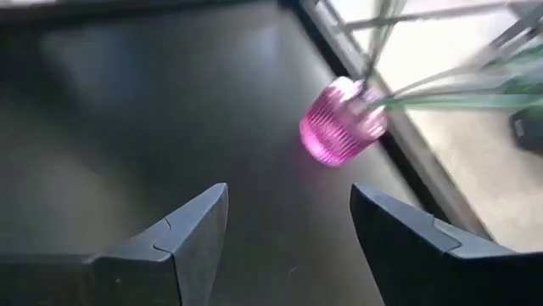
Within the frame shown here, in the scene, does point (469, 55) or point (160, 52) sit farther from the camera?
point (469, 55)

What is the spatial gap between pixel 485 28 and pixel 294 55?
271.8cm

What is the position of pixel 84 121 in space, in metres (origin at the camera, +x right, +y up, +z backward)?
(-0.161, 0.025, -0.238)

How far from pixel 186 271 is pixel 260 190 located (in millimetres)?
194

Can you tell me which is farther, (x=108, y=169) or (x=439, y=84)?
(x=439, y=84)

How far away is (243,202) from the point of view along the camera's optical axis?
0.247 m

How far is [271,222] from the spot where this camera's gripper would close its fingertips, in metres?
0.145

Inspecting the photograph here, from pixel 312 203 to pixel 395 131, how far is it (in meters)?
0.139

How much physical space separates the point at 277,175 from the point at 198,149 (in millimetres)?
79

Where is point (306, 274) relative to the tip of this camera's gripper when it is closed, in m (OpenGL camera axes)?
(0.021, -0.089, -0.127)

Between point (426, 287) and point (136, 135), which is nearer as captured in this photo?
point (426, 287)

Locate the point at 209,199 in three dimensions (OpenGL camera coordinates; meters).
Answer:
(-0.019, -0.015, -0.086)

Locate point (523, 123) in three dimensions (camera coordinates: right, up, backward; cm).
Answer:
(160.8, 16.6, -172.0)

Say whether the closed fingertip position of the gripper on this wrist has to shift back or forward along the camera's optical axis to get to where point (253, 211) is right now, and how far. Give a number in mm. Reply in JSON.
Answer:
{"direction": "forward", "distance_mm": 137}

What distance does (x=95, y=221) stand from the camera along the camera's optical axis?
20.8 centimetres

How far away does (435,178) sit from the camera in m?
0.304

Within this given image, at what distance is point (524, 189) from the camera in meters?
1.587

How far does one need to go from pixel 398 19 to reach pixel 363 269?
2.150 metres

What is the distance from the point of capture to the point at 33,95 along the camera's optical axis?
0.235m

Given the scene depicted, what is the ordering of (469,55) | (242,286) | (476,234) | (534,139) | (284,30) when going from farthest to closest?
1. (469,55)
2. (534,139)
3. (284,30)
4. (476,234)
5. (242,286)

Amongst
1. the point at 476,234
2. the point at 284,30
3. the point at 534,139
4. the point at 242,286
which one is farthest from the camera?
the point at 534,139

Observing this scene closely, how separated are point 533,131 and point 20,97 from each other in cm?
229.9

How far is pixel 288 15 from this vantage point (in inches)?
14.63

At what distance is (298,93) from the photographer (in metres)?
0.319

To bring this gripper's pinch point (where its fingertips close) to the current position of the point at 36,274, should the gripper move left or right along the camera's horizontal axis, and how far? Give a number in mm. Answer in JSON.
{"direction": "left", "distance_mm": 38}

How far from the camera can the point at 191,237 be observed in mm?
65

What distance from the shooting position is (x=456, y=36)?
207.0 cm
